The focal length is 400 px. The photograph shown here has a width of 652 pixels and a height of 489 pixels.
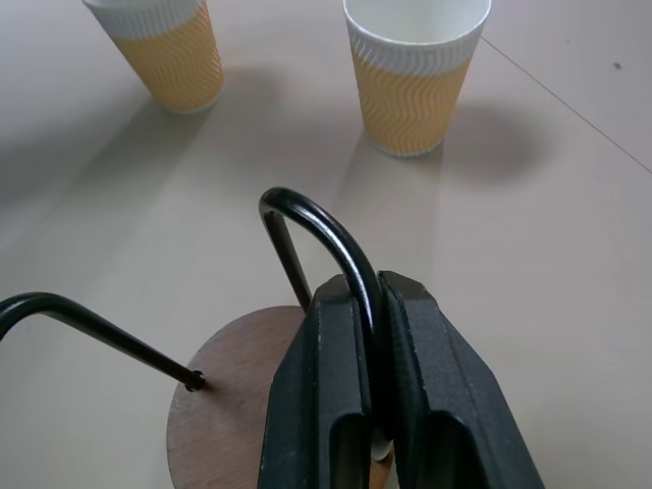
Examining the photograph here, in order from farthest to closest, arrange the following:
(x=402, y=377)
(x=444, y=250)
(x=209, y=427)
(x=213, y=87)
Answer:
(x=213, y=87), (x=444, y=250), (x=209, y=427), (x=402, y=377)

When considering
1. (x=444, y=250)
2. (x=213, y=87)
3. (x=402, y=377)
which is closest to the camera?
(x=402, y=377)

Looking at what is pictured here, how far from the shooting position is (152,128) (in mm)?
299

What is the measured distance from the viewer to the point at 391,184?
25.2 cm

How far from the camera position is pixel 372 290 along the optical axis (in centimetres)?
7.8

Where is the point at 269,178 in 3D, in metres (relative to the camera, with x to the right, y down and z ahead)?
(-0.033, -0.043, 0.263)

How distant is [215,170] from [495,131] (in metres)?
0.188

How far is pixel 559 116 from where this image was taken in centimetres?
26.5

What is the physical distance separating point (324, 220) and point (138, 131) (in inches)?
10.50

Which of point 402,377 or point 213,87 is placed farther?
point 213,87

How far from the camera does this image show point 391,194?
249mm

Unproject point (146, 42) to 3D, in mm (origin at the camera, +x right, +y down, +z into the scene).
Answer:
(-108, -126, 247)

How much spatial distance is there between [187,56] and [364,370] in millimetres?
266

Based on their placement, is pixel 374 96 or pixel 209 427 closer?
pixel 209 427

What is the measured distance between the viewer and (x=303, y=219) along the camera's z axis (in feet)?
0.281

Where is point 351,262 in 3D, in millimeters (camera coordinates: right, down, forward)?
(6, 4, 80)

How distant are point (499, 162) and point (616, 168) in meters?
0.069

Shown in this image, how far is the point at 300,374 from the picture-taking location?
0.064 metres

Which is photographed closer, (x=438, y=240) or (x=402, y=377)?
(x=402, y=377)

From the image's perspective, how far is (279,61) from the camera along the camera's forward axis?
31.8 cm

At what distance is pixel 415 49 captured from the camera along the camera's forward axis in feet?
0.632

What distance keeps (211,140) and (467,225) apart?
18.3 cm

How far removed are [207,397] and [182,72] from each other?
8.34 inches
